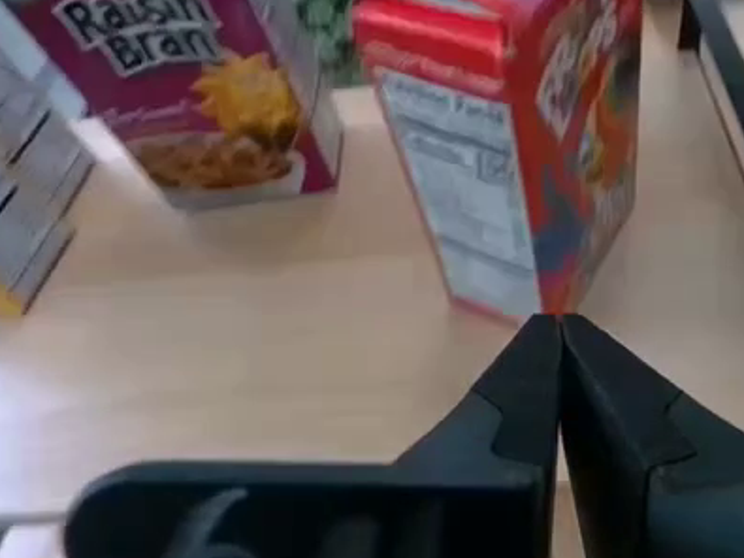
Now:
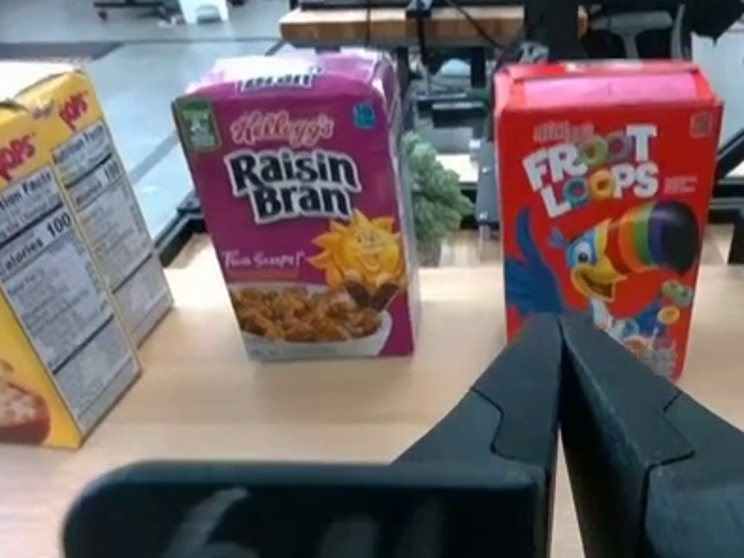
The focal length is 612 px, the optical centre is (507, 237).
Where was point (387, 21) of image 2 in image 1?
out of view
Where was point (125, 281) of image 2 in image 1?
[24, 147]
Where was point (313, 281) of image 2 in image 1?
[209, 129]
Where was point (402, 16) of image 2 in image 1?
out of view
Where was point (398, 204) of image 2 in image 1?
[269, 36]
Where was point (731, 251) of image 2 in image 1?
[681, 37]
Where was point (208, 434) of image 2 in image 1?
[144, 290]
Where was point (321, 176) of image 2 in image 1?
[171, 15]
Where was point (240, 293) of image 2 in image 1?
[139, 148]
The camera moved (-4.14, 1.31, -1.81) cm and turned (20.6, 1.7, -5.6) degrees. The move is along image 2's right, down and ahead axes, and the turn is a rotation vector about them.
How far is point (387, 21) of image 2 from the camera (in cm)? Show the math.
Match in image 1: out of view, so can't triangulate
Estimated depth ≈ 154.1 cm
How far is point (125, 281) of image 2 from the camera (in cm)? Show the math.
Match in image 1: (24, 147)
Lens distortion: small
Corrected for the turn = (24, 147) rotated by (-20.6, -1.7, 5.6) degrees = (-5, 320)
Shift in x = -5 - 125 = -130 px
Pixels from centre = -5 - 507 = -512 px
Depth = (focal length * move right - pixels from centre * move ahead) / shift = (612 * (-4.14) - (-512) * (-1.81)) / (-130) = (-2533.68 - 926.72) / (-130) = -3460.4 / (-130) = 26.6 cm
